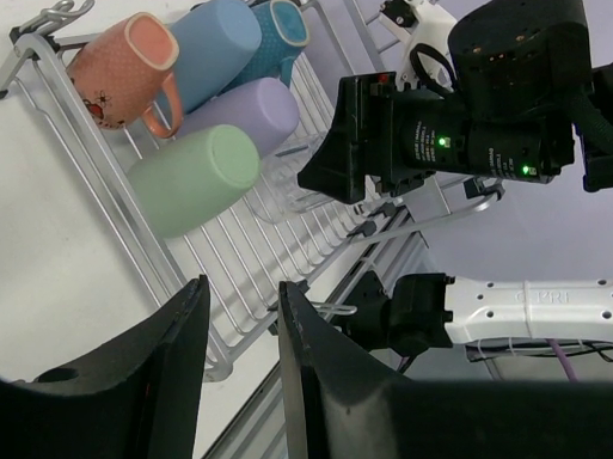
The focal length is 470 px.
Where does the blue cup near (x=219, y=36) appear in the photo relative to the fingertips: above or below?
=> Above
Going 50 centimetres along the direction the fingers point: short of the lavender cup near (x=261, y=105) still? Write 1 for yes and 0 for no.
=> 0
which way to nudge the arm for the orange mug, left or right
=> Left
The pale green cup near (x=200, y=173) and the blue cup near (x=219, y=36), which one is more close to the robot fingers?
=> The pale green cup
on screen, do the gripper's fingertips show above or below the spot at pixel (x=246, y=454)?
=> Above
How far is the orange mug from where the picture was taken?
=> 34.9 centimetres
